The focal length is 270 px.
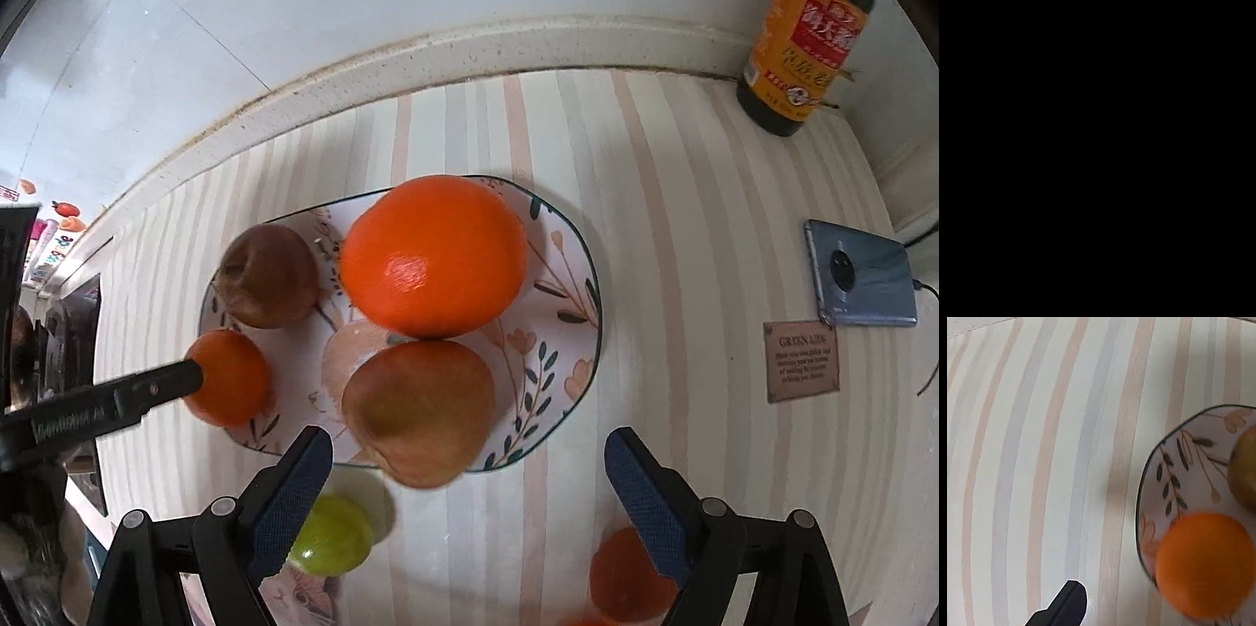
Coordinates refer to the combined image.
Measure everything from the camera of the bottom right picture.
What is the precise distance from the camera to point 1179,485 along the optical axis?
0.576ft

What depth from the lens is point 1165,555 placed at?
0.129 m

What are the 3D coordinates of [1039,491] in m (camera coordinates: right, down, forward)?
(-0.051, 0.015, 0.212)

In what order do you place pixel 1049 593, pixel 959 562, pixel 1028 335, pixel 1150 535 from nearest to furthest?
pixel 1150 535 < pixel 1049 593 < pixel 959 562 < pixel 1028 335

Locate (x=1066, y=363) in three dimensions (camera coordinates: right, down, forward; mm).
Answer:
(-37, -98, 229)

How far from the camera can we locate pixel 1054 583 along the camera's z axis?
0.646 ft

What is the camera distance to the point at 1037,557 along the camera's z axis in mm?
203

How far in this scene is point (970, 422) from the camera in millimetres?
244

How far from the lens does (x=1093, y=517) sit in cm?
19.8

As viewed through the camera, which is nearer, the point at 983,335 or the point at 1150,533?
the point at 1150,533

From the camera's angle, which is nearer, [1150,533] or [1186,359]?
[1150,533]

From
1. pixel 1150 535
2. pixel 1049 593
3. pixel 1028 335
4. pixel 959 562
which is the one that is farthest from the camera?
pixel 1028 335

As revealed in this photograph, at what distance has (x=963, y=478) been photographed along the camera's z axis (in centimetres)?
23.4

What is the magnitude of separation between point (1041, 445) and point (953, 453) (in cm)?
10.6

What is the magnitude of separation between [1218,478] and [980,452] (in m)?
0.209

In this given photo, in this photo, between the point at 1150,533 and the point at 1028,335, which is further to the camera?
the point at 1028,335

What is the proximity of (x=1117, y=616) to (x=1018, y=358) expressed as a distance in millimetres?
251

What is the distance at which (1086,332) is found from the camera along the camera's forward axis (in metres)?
0.231

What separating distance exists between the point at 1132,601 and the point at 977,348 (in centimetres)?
30.8

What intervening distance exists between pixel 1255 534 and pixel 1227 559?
6.5cm

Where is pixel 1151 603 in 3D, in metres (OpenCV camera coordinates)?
(0.034, 0.098, 0.177)

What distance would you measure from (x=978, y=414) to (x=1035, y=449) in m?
0.082

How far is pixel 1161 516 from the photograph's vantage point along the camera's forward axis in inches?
6.67
